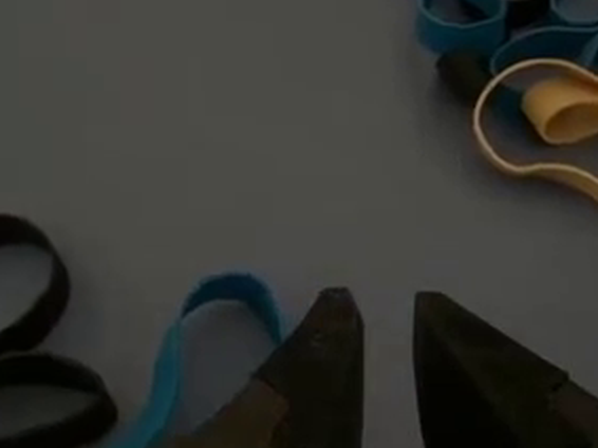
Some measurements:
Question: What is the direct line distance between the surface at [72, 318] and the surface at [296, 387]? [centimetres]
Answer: My estimate is 16.8 centimetres.

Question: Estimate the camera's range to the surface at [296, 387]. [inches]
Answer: It's roughly 2.9 inches from the lens.

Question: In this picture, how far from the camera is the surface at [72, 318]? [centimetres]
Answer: Roughly 22.4 centimetres.

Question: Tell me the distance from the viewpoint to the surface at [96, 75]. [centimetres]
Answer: About 28.7 centimetres from the camera.

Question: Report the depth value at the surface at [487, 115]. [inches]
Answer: I'd say 10.6 inches.

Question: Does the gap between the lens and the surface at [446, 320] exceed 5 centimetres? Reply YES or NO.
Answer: YES

